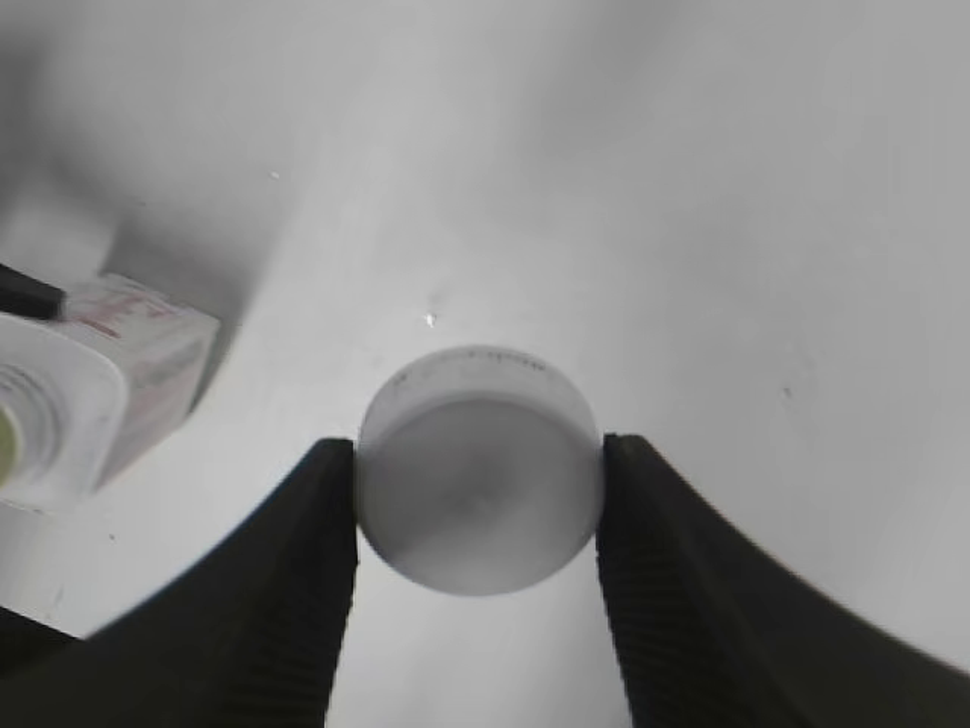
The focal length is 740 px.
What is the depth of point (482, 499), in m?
0.110
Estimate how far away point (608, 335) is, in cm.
32.0
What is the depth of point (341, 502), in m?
0.105
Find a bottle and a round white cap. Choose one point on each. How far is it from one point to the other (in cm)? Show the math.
Bottle: at (76, 401), depth ~ 21.6 cm
Round white cap: at (478, 472), depth ~ 10.8 cm
Gap in the image plane ~ 11.7 cm
Depth gap = 21.6 - 10.8 = 10.8 cm
Total distance = sqrt(gap in the image plane**2 + depth gap**2) = sqrt(11.7**2 + 10.8**2) = 15.9 cm
